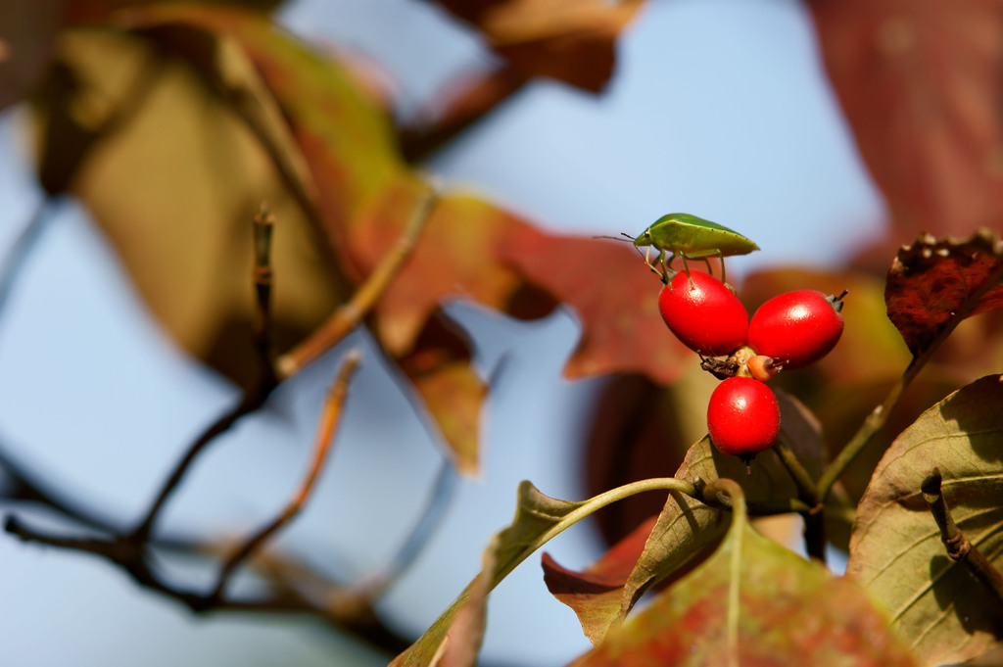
the green stem seen at (x=594, y=507) distance from the cluster of red berries seen at (x=748, y=350)	26 millimeters.
range to the glossy red fruit seen at (x=796, y=327)	144 millimeters.
viewer distance to the green leaf seen at (x=752, y=615)	131 millimeters.
the green stem seen at (x=594, y=507) distance from lens	149 millimeters.
distance camera to the cluster of red berries	148 millimeters.
closer to camera (pixel (x=666, y=354) vs pixel (x=946, y=274))	Pixel (x=946, y=274).
